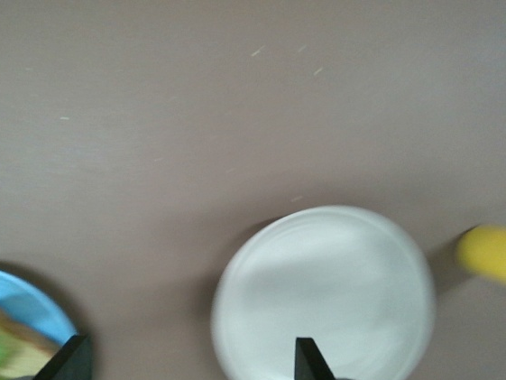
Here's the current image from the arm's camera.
- Give me the fingertip distance to the blue plate at 20,298.
[A] 36.5cm [B] 21.9cm
- [B] 21.9cm
